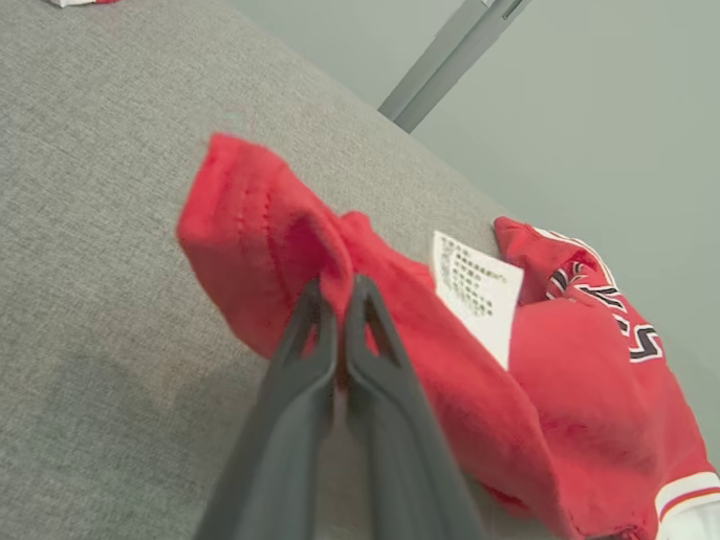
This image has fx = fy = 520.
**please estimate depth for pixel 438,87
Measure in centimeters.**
76.6

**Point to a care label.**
475,294

